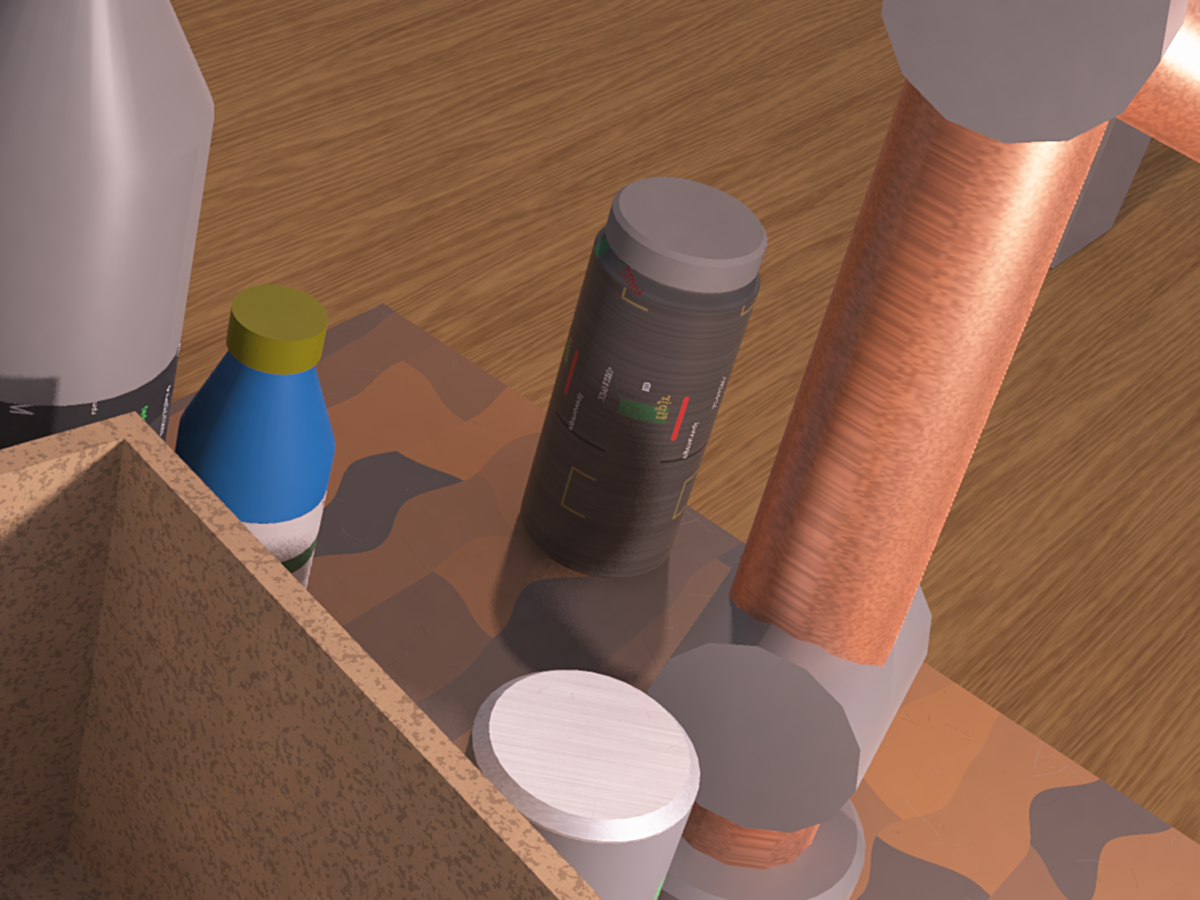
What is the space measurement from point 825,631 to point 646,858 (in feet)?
0.30

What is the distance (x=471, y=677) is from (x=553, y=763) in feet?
0.67

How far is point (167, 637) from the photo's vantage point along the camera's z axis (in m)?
0.60

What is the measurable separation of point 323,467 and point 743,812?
0.17m

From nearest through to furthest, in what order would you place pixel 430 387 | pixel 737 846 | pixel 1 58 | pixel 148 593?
pixel 1 58, pixel 148 593, pixel 737 846, pixel 430 387

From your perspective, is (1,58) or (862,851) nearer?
(1,58)

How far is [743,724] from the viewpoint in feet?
2.17

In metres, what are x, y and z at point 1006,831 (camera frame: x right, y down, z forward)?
(0.150, 0.141, 0.803)

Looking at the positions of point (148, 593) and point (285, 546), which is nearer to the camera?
point (148, 593)

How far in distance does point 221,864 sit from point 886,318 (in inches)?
9.49

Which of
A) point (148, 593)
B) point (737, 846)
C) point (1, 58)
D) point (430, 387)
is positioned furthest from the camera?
point (430, 387)

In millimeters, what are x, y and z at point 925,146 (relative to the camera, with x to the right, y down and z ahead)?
(84, -78, 562)

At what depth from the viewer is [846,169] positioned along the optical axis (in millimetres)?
2972

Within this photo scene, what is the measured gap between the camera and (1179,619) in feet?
7.64

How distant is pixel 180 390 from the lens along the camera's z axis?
7.319ft

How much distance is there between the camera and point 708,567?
88.5cm

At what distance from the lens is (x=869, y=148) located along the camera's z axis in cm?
303.9

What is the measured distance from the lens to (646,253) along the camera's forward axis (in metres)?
0.78

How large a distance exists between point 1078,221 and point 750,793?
2298 millimetres

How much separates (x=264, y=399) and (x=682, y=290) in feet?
0.57

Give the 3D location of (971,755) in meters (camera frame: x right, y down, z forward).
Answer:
(0.142, 0.117, 0.832)

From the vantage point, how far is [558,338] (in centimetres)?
247.3
